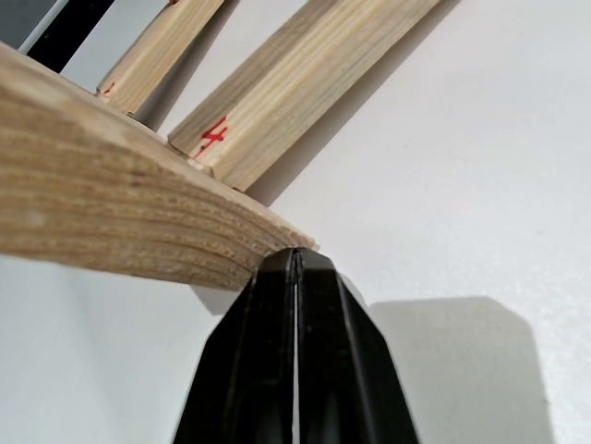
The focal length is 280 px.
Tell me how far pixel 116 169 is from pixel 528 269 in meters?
0.107

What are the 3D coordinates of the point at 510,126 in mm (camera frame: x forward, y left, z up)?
(90, -69, 36)

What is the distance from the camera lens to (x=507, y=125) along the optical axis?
0.297 ft

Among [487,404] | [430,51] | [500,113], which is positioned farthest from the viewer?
[430,51]

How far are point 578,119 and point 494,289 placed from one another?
57mm

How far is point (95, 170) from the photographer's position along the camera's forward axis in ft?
0.205

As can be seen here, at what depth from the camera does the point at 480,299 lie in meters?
0.078

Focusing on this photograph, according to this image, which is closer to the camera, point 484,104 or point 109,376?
point 484,104

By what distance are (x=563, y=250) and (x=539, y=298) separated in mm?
14

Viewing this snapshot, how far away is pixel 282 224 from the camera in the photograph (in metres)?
0.100

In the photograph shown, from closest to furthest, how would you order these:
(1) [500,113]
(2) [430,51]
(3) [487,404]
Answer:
(3) [487,404]
(1) [500,113]
(2) [430,51]

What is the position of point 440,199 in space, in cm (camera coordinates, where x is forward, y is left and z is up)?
(9.2, -4.8, 1.3)

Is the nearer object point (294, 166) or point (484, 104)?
point (484, 104)

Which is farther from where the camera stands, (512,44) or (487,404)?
(512,44)

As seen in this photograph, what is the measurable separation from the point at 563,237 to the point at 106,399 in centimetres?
18.6

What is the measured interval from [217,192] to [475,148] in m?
0.085

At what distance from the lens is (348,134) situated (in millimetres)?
120

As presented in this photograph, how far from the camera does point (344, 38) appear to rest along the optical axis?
0.107 metres

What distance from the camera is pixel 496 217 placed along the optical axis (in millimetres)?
83

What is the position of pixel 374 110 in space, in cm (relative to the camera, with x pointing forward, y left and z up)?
(11.8, -3.3, 5.4)

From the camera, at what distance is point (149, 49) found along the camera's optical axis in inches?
7.96

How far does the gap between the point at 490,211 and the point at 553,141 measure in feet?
0.090

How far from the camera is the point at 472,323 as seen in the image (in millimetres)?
77
